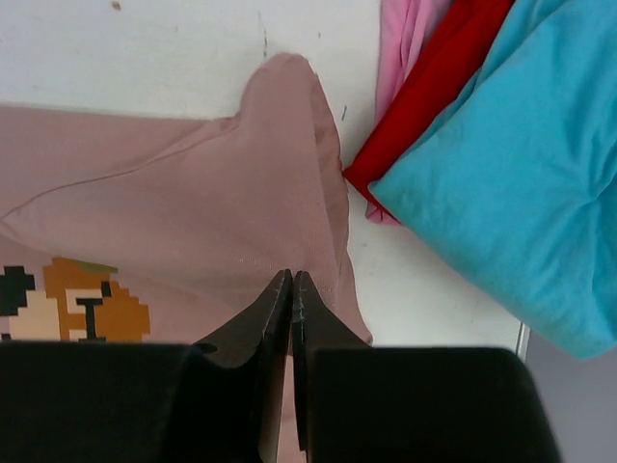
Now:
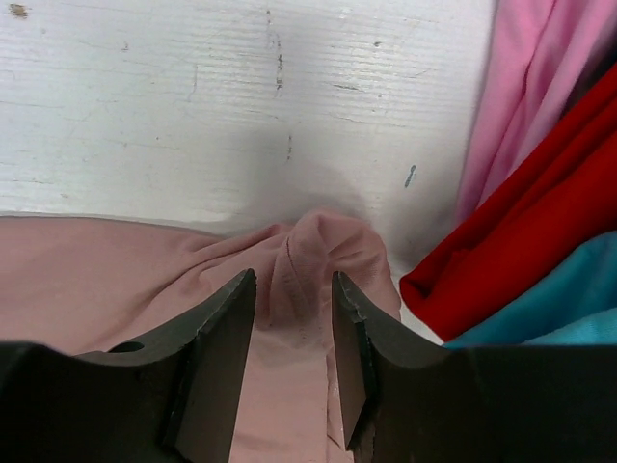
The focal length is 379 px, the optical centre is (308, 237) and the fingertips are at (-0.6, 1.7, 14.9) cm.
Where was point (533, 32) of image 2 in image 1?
[399, 26]
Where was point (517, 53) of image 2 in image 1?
[393, 38]
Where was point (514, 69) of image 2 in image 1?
[393, 47]
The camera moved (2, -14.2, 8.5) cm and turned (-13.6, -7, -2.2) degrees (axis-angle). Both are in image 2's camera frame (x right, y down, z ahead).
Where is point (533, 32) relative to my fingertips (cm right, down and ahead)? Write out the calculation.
Same point in image 1: (399, 26)
Lens distortion: small
With the camera's turn undone = (399, 26) rotated by (13.6, 7, 2.2) degrees = (485, -121)
Disparity in y = -121 - 32 = -153 px
Pixels from centre = -121 - 237 = -358 px
Depth = (focal length * move down - pixels from centre * move ahead) / disparity = (379 * (-14.2) - (-358) * 8.5) / (-153) = (-5381.8 - (-3043)) / (-153) = -2338.8 / (-153) = 15.3 cm
Right of the camera ≈ 9.2 cm
Down from the camera ≈ -8.4 cm
From the fingertips = (right, down, depth) - fingertips = (9.2, -8.4, 15.3) - (-0.6, 1.7, 14.9) = (9.8, -10.1, 0.4) cm
Would closing now pinch that exact spot? no
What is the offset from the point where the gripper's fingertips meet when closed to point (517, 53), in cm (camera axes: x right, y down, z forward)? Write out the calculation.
Same point in image 1: (393, 38)
Lens distortion: small
With the camera's turn undone = (393, 38) rotated by (13.6, 7, 2.2) degrees = (476, -103)
Disparity in y = -103 - 53 = -156 px
Pixels from centre = -103 - 237 = -340 px
Depth = (focal length * move down - pixels from centre * move ahead) / disparity = (379 * (-14.2) - (-340) * 8.5) / (-156) = (-5381.8 - (-2890)) / (-156) = -2491.8 / (-156) = 16.0 cm
Right of the camera ≈ 8.9 cm
Down from the camera ≈ -7.9 cm
From the fingertips = (right, down, depth) - fingertips = (8.9, -7.9, 16.0) - (-0.6, 1.7, 14.9) = (9.5, -9.6, 1.1) cm
Would closing now pinch that exact spot? no
